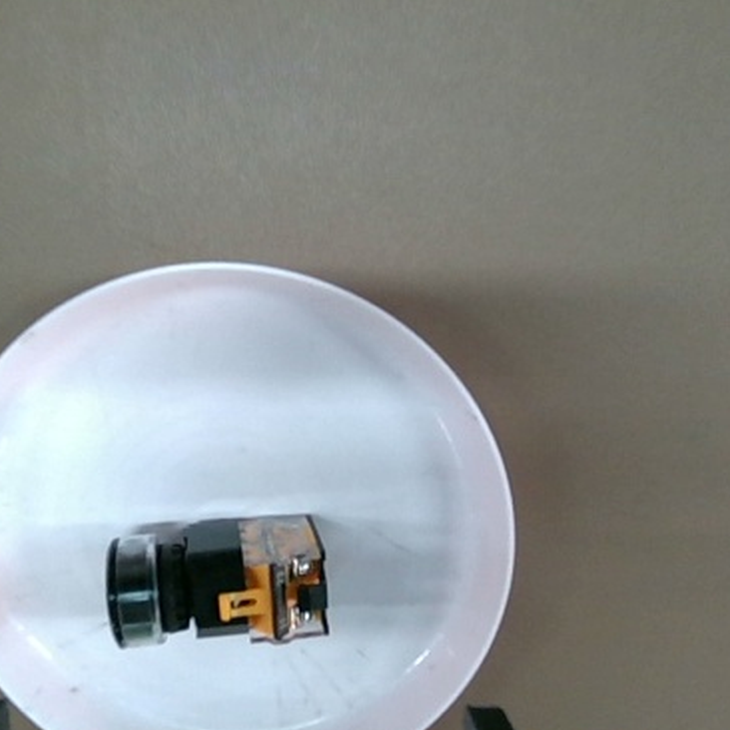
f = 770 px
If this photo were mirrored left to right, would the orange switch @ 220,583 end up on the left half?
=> No.
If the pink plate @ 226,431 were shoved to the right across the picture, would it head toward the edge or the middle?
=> The middle.
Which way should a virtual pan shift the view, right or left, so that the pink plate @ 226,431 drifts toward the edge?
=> Right.
